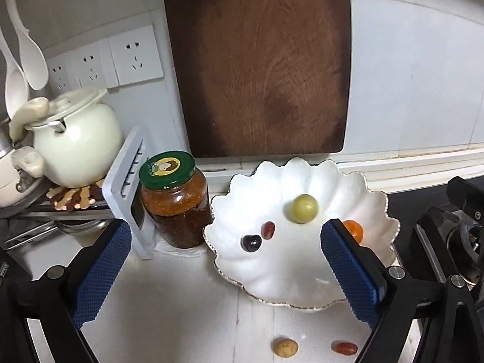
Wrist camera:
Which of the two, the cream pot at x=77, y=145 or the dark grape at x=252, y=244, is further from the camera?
the dark grape
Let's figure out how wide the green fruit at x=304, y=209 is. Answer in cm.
approx. 5.5 cm
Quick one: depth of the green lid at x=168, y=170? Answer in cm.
approx. 33.6 cm
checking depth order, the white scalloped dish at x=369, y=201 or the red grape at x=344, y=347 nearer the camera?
the red grape
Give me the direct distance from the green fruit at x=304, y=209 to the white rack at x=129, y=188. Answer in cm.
approx. 27.3 cm
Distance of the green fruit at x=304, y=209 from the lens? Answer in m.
approx. 0.381 m
